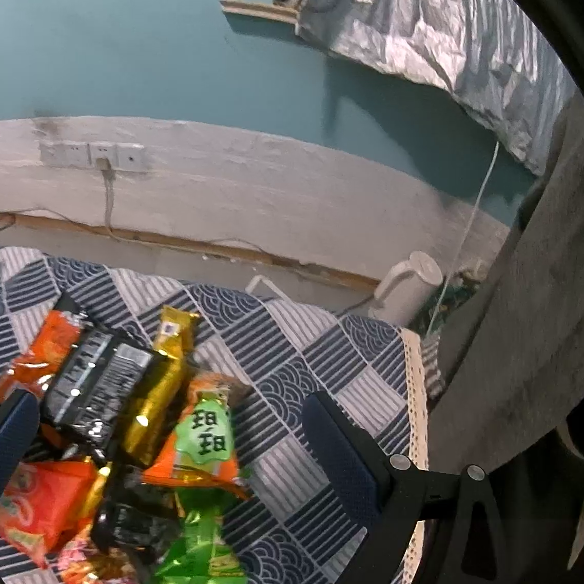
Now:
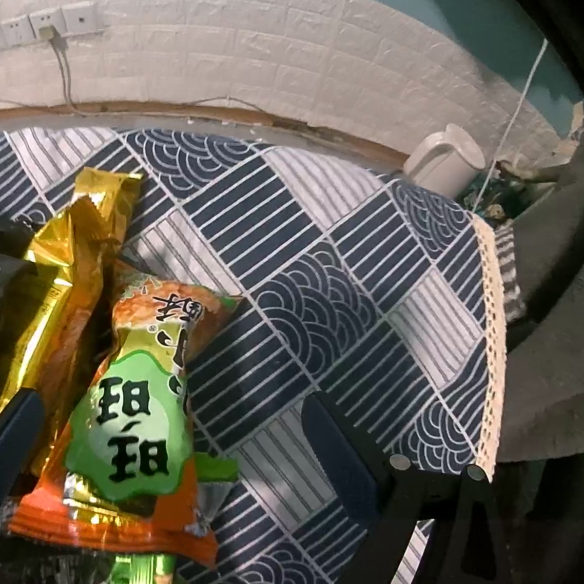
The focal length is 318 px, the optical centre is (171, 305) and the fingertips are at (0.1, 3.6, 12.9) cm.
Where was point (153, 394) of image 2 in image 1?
[218, 417]
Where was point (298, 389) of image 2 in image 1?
[282, 436]
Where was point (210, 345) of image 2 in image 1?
[235, 408]
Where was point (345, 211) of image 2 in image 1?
[311, 338]
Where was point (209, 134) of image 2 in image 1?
[235, 290]
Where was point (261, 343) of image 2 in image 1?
[261, 410]
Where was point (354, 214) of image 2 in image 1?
[317, 339]
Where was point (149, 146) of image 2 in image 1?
[202, 296]
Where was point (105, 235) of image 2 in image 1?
[188, 347]
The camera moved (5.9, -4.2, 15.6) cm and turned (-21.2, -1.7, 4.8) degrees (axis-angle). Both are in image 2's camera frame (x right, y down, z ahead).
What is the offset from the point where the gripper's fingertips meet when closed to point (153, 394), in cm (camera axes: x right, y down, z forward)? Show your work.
Same point in image 1: (218, 417)
Lens distortion: too large to triangulate
Depth ≈ 11.8 cm
Right of the camera = (x - centre x) × depth / focal length = (153 - 171) × 11.8 / 318 = -0.7 cm
Down from the camera = (y - centre y) × depth / focal length = (394 - 305) × 11.8 / 318 = 3.3 cm
From the fingertips = (right, down, depth) - fingertips = (-0.7, 3.3, 11.8) - (0.1, 3.6, 12.9) = (-0.8, -0.3, -1.1) cm
If I closed now, would that point be between the fingertips? yes
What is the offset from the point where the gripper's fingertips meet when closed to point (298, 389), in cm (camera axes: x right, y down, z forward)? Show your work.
Same point in image 1: (282, 436)
Lens distortion: too large to triangulate
Depth ≈ 18.4 cm
Right of the camera ≈ 8.0 cm
Down from the camera ≈ 5.3 cm
From the fingertips = (right, down, depth) - fingertips = (8.0, 5.3, 18.4) - (0.1, 3.6, 12.9) = (7.9, 1.7, 5.5) cm
If I closed now, would that point be between the fingertips? no
